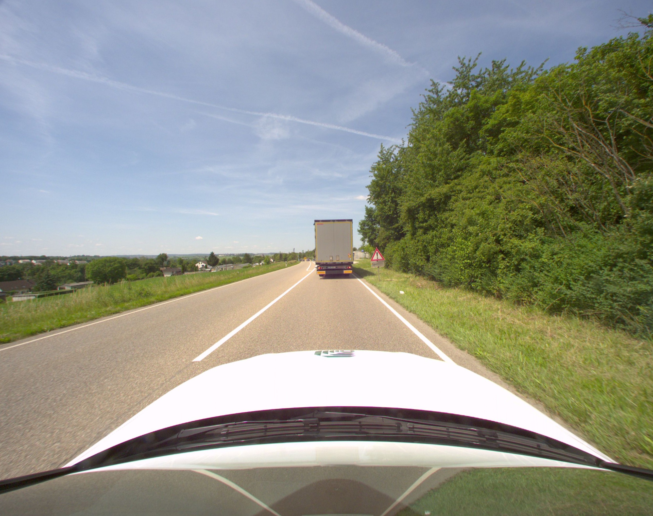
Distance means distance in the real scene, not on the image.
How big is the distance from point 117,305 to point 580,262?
13.6 metres

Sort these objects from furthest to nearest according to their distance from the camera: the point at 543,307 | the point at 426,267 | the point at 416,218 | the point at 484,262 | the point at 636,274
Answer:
1. the point at 416,218
2. the point at 426,267
3. the point at 484,262
4. the point at 543,307
5. the point at 636,274

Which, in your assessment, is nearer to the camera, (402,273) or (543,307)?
(543,307)

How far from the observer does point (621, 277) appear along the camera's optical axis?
441cm

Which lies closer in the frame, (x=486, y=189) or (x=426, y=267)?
(x=486, y=189)

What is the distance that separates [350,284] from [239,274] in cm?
1535

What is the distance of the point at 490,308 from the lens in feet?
19.6

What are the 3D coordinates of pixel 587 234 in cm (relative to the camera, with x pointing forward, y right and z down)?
(531, 575, -52)

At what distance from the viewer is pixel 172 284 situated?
15.2 metres

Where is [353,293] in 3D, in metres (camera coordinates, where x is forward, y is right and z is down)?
(9.83, 1.10, 1.40)

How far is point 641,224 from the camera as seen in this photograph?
12.7ft

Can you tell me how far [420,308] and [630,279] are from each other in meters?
3.71

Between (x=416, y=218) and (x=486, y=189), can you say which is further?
(x=416, y=218)

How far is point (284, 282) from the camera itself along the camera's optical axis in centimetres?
1499

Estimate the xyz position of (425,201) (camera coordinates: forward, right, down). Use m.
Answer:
(13.22, 5.37, -3.03)

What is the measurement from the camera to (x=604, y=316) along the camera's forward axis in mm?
4505

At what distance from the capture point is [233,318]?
6.38 meters

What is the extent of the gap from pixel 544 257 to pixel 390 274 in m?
11.3

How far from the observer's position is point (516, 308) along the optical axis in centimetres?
596

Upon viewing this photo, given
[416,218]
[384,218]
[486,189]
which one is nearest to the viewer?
[486,189]

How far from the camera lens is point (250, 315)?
6.47m

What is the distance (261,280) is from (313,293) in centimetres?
941

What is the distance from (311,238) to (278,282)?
350cm
